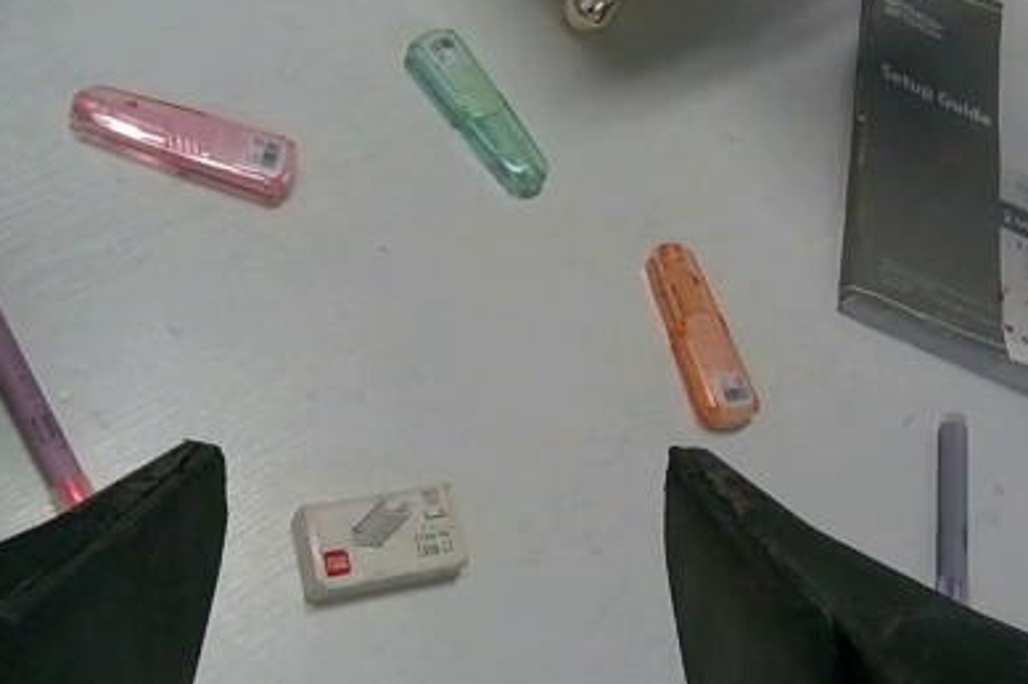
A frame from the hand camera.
The estimated width of the small white staple box is 3.1cm.
The estimated length of the small white staple box is 5.6cm.
Measured point to point, the small white staple box at pixel 376,542 and the purple marker at pixel 6,363 are 13.6cm apart.
Seen from the camera, the small white staple box lies at a depth of 35.0cm.
Seen from the camera, the purple marker lies at a depth of 34.1cm.
